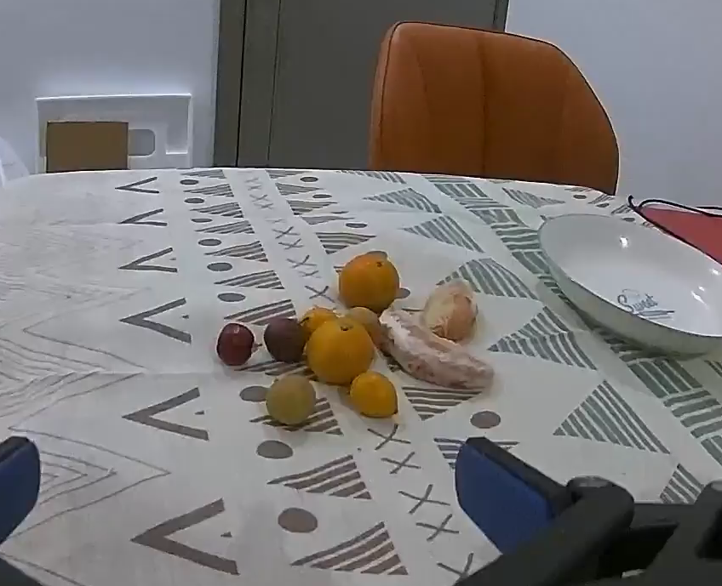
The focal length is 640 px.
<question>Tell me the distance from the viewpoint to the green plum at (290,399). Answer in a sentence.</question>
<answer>I'd estimate 32.1 centimetres.</answer>
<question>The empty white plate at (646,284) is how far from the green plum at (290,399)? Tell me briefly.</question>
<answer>Estimated: 37.0 centimetres.</answer>
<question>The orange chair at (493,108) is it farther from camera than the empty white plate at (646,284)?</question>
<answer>Yes</answer>
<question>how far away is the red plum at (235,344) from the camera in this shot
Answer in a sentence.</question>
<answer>Its depth is about 35.7 centimetres.</answer>
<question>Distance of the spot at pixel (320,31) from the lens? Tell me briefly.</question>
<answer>About 171.8 centimetres.</answer>
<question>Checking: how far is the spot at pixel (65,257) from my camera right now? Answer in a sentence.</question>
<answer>It's 44.2 centimetres away.</answer>
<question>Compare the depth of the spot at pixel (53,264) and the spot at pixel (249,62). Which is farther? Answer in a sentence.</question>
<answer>I think the spot at pixel (249,62).</answer>
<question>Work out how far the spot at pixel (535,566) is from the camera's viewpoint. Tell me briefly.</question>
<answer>Looks like 7.4 centimetres.</answer>
